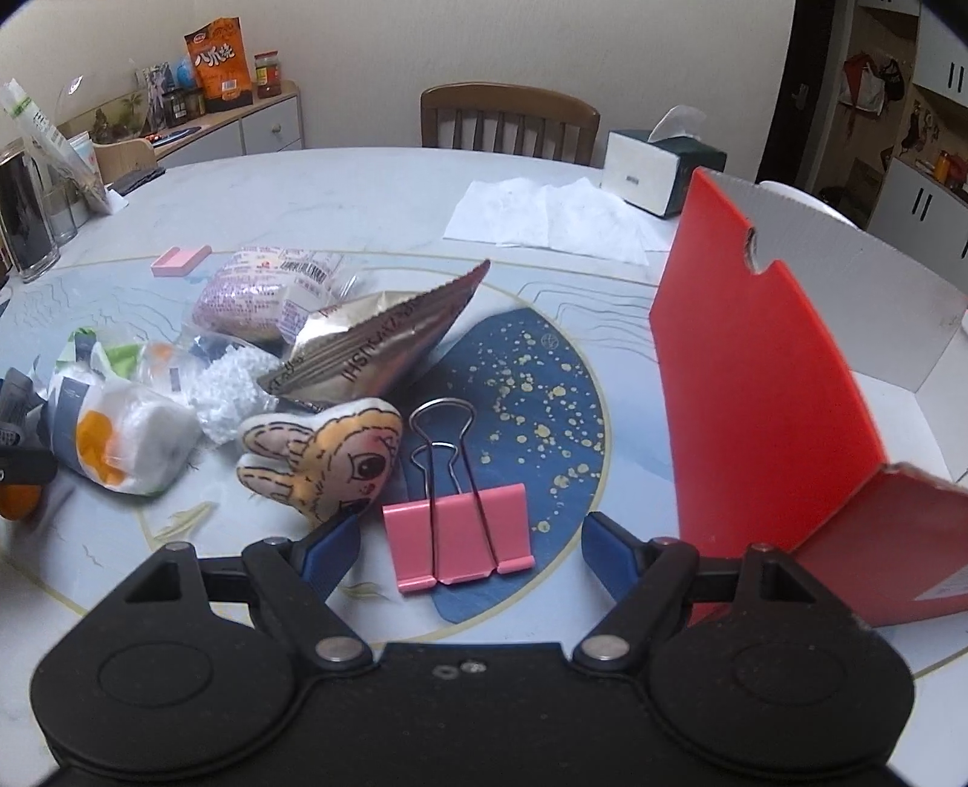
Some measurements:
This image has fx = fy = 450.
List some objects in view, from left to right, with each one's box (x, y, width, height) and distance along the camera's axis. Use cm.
white plastic package: [47, 363, 153, 132], 15.1 cm
white plastic package: [135, 334, 146, 112], 18.0 cm
pink eraser: [151, 245, 61, 32], 29.9 cm
glass jar: [162, 89, 26, 39], 71.9 cm
glass jar: [185, 88, 21, 33], 75.6 cm
white plastic package: [191, 247, 164, 97], 21.4 cm
plush rabbit toy: [237, 398, 167, 129], 13.7 cm
glass jar: [255, 50, 27, 49], 82.5 cm
silver foil snack bag: [258, 260, 232, 147], 15.9 cm
pink binder clip: [383, 398, 152, 194], 15.2 cm
wooden chair: [420, 82, 180, 83], 88.4 cm
white paper napkin: [444, 178, 234, 88], 37.0 cm
tissue box: [601, 130, 126, 87], 38.0 cm

